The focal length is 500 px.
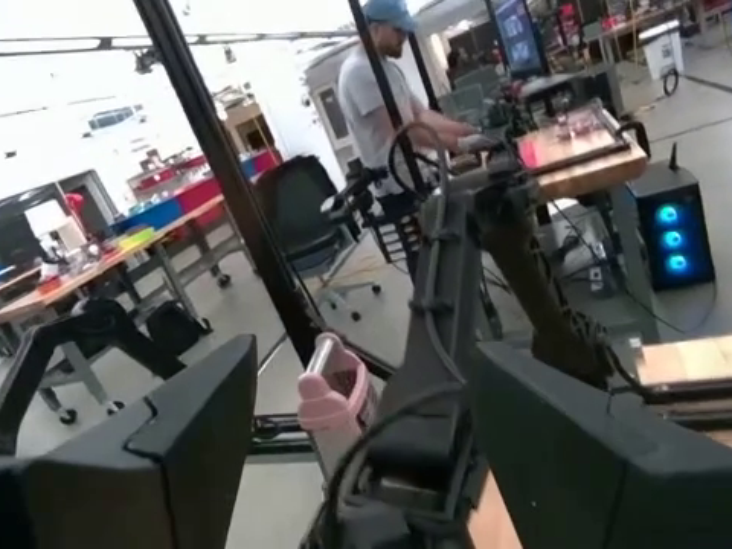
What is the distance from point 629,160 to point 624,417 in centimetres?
187.5

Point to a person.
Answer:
(391,92)

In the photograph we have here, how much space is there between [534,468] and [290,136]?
17.324 feet

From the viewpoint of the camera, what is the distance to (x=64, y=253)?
3.278m

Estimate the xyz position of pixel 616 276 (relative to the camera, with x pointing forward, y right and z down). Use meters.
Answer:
(2.287, 1.096, 0.009)

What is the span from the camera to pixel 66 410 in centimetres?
357.8

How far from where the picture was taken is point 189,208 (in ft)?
13.104

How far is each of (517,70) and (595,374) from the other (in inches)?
123.20

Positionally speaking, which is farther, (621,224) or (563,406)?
(621,224)

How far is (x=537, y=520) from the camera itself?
0.081m

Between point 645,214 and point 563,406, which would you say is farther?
point 645,214

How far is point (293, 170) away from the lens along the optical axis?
3479 millimetres

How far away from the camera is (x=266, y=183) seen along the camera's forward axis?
3488mm

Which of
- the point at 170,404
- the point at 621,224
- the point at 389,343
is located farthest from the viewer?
the point at 389,343

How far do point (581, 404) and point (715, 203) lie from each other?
11.803 ft

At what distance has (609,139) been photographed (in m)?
1.948

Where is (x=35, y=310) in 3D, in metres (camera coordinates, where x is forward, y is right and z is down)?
(2.986, -2.122, 0.231)

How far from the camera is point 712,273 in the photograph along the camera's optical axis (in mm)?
2381
